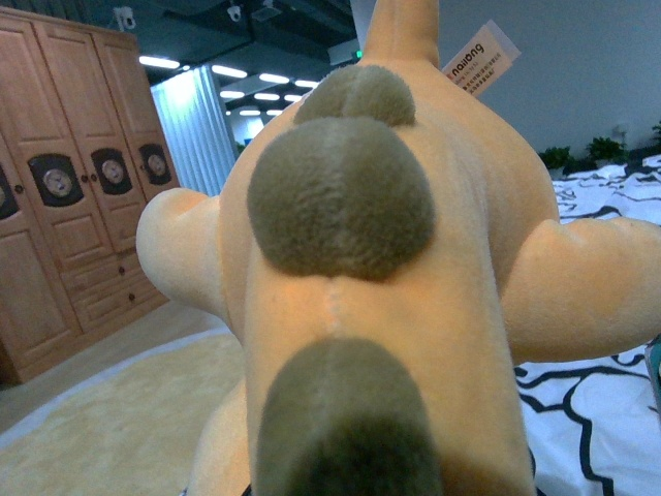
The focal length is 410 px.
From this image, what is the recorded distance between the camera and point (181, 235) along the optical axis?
0.439ft

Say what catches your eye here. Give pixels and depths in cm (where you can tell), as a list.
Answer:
- stubby limb (589,280): 10.8 cm
- paper tag (477,53)

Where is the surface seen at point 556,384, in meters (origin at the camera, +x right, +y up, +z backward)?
(0.200, -0.117, -0.362)

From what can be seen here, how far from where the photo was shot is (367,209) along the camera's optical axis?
6.4 cm

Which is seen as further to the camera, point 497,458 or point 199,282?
point 199,282

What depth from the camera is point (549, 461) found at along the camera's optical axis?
294mm

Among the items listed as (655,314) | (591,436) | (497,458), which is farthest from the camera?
(591,436)

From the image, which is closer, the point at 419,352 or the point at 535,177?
the point at 419,352

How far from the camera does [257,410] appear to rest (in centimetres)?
7.0

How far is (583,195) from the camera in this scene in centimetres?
99.3

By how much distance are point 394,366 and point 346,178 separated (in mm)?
30

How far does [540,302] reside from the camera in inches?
4.25

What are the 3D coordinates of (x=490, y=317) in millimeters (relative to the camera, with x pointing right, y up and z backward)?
(27, -11, -70)

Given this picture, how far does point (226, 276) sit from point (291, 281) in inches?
1.98

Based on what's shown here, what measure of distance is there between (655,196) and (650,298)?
996 mm

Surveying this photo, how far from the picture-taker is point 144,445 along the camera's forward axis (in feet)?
4.58

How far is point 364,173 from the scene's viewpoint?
6.5 cm

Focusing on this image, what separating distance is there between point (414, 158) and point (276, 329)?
38 mm
